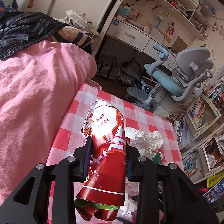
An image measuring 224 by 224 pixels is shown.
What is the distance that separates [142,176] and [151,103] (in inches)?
42.49

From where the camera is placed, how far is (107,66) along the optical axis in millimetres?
1296

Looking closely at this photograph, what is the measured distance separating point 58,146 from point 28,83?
7.20 inches

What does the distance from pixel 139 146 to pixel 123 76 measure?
1276 mm

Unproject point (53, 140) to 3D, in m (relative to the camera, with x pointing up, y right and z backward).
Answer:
(-0.066, -0.135, -0.215)

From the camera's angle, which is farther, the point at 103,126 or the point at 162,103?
the point at 162,103

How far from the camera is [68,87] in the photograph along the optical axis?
320 mm

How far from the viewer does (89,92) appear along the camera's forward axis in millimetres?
378

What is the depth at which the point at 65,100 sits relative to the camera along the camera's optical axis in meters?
0.292

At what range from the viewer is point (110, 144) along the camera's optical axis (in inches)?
3.66

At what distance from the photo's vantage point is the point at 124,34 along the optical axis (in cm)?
84.0

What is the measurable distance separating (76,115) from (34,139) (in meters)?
0.141

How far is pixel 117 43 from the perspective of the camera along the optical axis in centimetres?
133.0

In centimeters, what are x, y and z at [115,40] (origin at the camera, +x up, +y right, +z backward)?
(103.9, 6.8, -130.6)

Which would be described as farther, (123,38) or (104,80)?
(104,80)

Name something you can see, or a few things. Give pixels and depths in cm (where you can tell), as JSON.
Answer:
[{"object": "grey-blue swivel chair", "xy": [180, 80], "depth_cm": 69.0}, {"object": "bed", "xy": [19, 96], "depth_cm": 17.4}, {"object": "black jacket", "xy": [21, 29]}]

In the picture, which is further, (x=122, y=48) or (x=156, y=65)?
(x=122, y=48)

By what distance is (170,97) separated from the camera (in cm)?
102.9
